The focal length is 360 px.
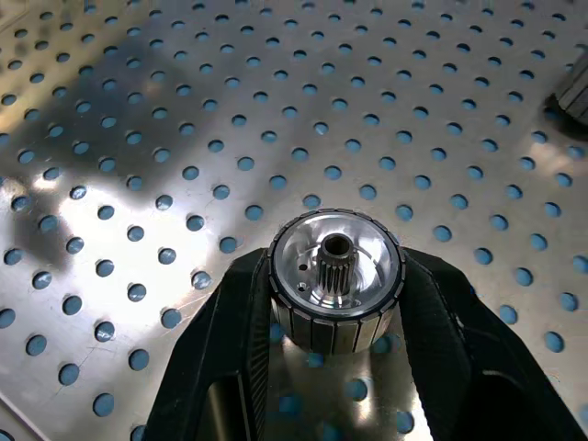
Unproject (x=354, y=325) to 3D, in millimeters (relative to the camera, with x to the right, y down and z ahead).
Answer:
(16, 25, 86)

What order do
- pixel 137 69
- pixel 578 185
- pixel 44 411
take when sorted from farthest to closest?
pixel 137 69
pixel 578 185
pixel 44 411

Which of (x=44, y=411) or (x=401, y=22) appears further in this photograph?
(x=401, y=22)

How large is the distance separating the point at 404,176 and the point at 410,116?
3.0cm

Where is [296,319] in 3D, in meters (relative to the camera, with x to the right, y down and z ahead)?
(0.002, 0.024, 0.088)

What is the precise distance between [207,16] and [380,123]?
10.2 centimetres

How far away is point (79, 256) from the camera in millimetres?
127

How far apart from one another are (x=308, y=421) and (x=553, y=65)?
181 mm

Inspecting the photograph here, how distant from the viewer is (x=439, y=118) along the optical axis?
0.490 ft

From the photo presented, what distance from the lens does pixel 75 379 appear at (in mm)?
110

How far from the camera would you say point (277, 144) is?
14.5 centimetres

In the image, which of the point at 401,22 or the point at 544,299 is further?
the point at 401,22

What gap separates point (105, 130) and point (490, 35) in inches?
7.10

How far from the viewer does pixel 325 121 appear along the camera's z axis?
0.149 metres

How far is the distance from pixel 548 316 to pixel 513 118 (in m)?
0.082

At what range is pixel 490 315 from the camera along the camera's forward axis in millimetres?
67

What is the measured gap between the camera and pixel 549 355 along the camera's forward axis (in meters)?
0.112

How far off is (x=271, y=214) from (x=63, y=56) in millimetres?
132

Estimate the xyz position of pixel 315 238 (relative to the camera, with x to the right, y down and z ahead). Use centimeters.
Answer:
(0.7, 0.4, 9.5)

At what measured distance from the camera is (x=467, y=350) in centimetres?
6.0

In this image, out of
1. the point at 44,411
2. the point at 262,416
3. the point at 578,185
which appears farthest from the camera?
the point at 578,185

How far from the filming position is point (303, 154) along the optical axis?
0.145 m

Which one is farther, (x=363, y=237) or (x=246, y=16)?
(x=246, y=16)
